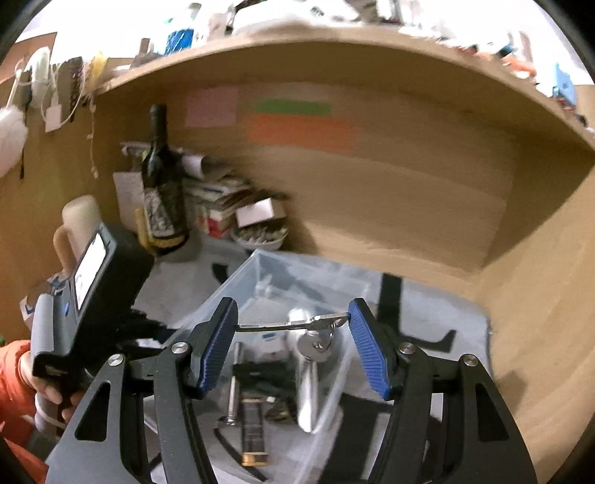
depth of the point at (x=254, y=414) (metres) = 0.18
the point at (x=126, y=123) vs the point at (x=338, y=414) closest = point at (x=338, y=414)
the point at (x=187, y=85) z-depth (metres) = 0.39
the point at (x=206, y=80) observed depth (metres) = 0.37
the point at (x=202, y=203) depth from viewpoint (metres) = 0.39
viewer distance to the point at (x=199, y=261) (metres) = 0.39
